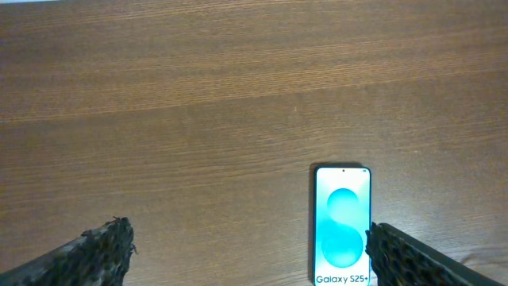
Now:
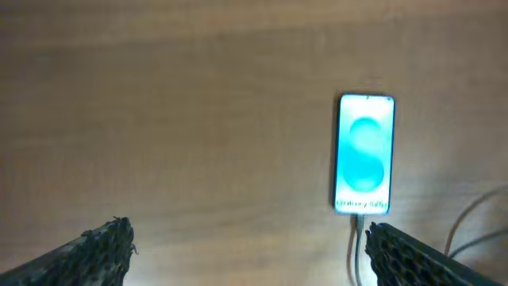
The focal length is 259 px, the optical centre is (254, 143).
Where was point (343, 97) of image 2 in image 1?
[319, 169]
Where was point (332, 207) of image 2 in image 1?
[312, 283]
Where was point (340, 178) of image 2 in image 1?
[318, 251]
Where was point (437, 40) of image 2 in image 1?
[408, 108]
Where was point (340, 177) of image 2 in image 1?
[319, 251]
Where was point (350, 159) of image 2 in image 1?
[328, 231]
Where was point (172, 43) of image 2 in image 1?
[140, 116]
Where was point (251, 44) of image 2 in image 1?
[224, 116]
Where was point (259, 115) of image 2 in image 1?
[234, 190]
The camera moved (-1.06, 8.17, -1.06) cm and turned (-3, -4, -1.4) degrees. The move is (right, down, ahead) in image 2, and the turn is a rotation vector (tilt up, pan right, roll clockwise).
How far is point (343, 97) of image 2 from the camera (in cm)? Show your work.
Same point in image 1: (319, 169)
Lens distortion: small
Without the rotation = (319, 169) rotated by (3, 4, 1.4) degrees = (338, 158)
Parallax in y = 158 - 97 = 61 px
Pixels from centre = 158 - 143 = 15 px
Depth = (focal length * move down - pixels from centre * move ahead) / parallax = (259 * 8.17 - 15 * (-1.06)) / 61 = (2116.03 - (-15.9)) / 61 = 2131.93 / 61 = 34.9 cm
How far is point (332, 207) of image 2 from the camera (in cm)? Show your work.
Same point in image 1: (312, 283)
Lens distortion: small
Without the rotation = (312, 283) rotated by (3, 4, 1.4) degrees = (326, 270)
Parallax in y = 270 - 207 = 63 px
Pixels from centre = 270 - 143 = 127 px
Depth = (focal length * move down - pixels from centre * move ahead) / parallax = (259 * 8.17 - 127 * (-1.06)) / 63 = (2116.03 - (-134.62)) / 63 = 2250.65 / 63 = 35.7 cm
